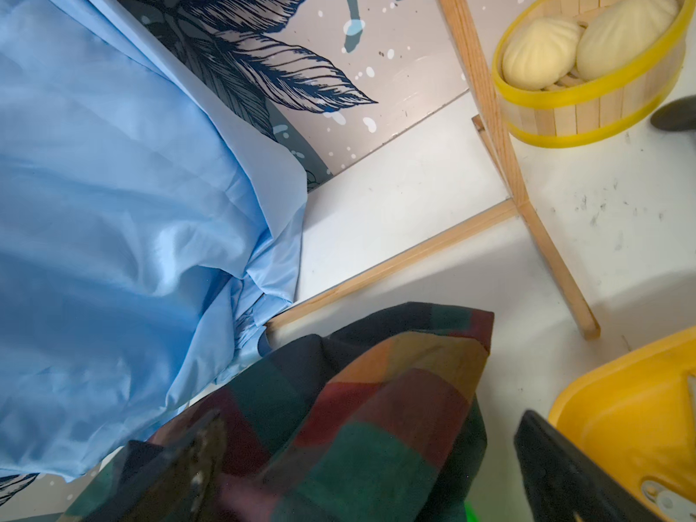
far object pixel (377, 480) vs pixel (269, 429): pixel (269, 429)
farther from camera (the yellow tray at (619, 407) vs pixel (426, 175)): pixel (426, 175)
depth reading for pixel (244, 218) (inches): 14.3
